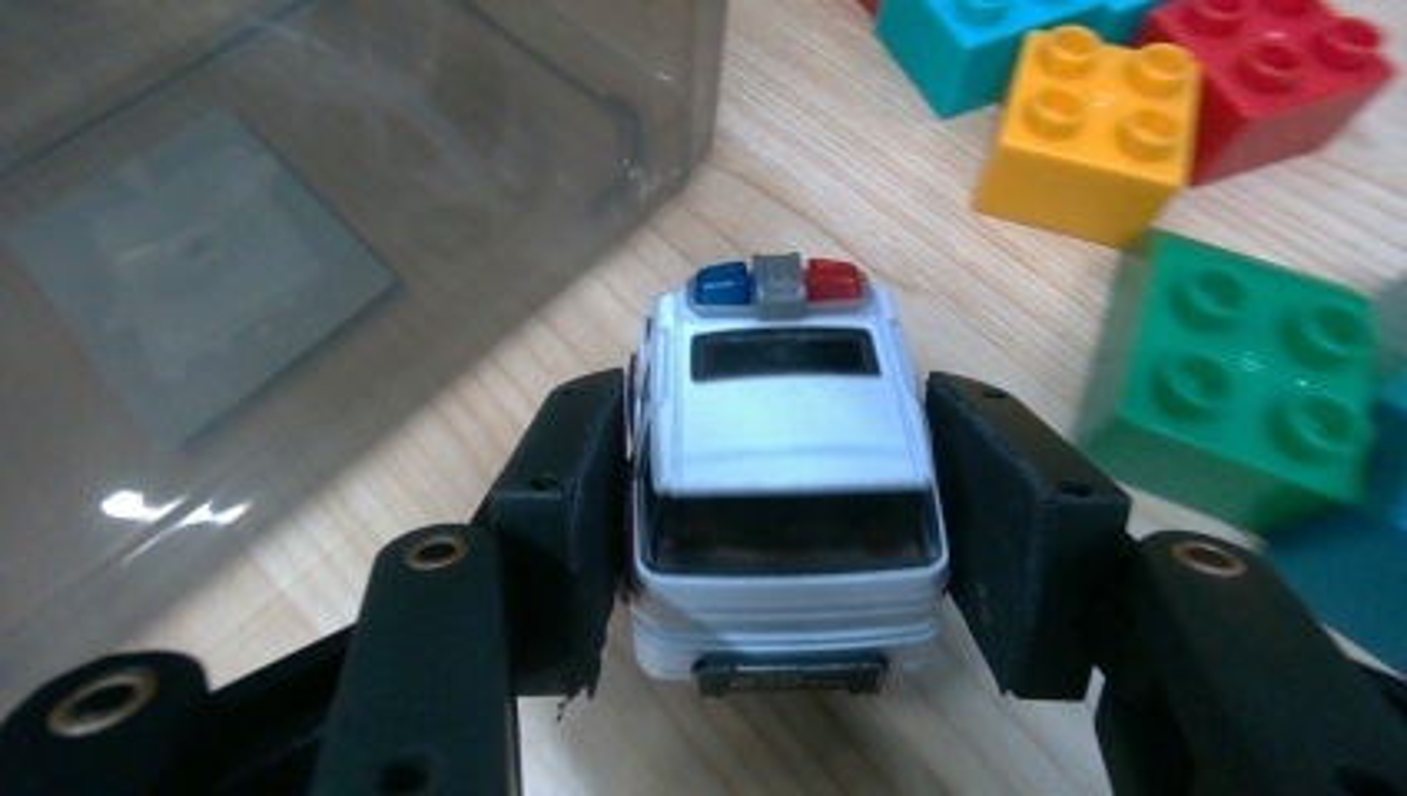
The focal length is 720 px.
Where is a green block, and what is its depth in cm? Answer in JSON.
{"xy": [1229, 396], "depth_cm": 10.0}
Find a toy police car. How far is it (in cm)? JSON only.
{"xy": [788, 548], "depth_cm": 7.4}
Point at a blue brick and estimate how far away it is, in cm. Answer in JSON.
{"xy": [950, 41], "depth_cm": 14.4}
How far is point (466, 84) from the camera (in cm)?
16.5
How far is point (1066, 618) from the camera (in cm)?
6.9
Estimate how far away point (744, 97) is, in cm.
16.1
